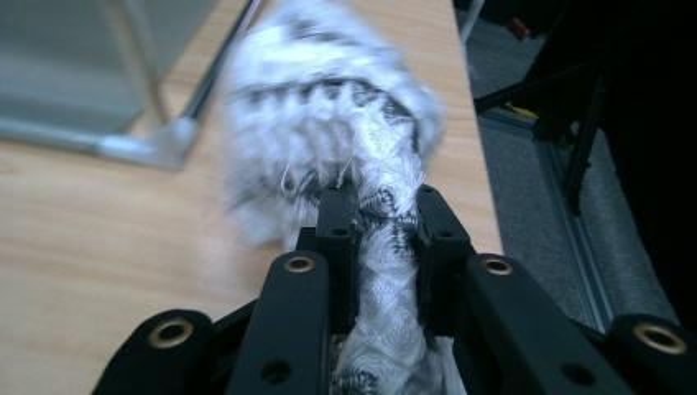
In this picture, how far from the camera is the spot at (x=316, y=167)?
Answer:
11 cm.
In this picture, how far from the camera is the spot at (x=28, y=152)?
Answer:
16 cm.
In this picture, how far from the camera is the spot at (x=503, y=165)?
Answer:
121 cm.
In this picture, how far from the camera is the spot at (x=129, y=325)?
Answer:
13 cm.
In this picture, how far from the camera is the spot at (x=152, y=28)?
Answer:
24 cm.
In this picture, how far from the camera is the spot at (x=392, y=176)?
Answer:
9 cm.
